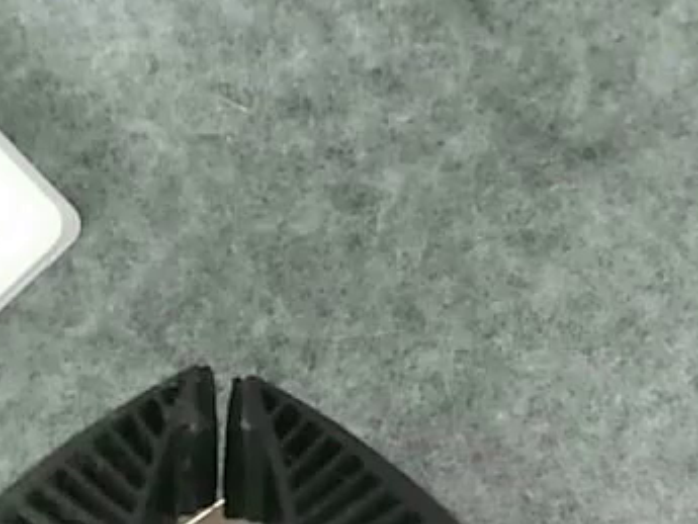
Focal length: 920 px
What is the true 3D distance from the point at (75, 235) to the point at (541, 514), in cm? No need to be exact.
Going straight from the point at (75, 235) to the point at (541, 514) covers 9cm.
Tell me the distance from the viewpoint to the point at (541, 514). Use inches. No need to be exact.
The camera is separated from the point at (541, 514) by 6in.
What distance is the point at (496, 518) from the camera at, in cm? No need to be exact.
The point at (496, 518) appears at a camera distance of 16cm.
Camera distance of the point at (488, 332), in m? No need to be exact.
In this image, the depth of the point at (488, 332) is roughly 0.15m.
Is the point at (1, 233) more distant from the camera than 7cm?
yes
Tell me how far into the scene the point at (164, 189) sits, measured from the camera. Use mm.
The point at (164, 189) sits 141mm from the camera.
